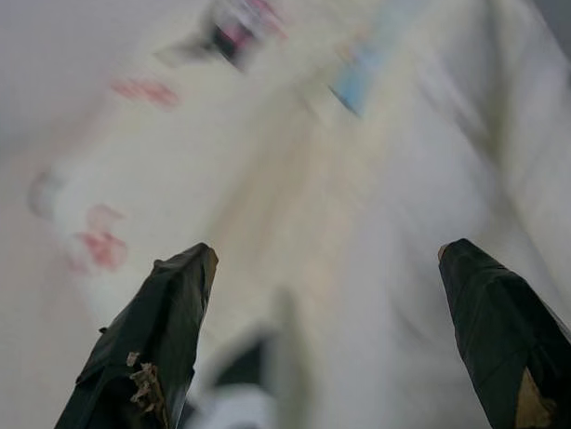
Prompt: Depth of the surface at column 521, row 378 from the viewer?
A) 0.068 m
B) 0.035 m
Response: A) 0.068 m

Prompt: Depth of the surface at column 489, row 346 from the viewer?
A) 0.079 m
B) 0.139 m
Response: A) 0.079 m

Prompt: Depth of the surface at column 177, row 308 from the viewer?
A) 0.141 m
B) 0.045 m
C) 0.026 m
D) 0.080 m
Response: D) 0.080 m

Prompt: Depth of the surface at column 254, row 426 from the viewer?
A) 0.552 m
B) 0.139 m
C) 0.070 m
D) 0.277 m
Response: B) 0.139 m

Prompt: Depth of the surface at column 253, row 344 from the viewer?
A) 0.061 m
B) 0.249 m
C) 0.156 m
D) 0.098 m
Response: C) 0.156 m

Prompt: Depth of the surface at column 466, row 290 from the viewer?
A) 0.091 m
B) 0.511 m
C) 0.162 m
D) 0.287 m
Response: A) 0.091 m

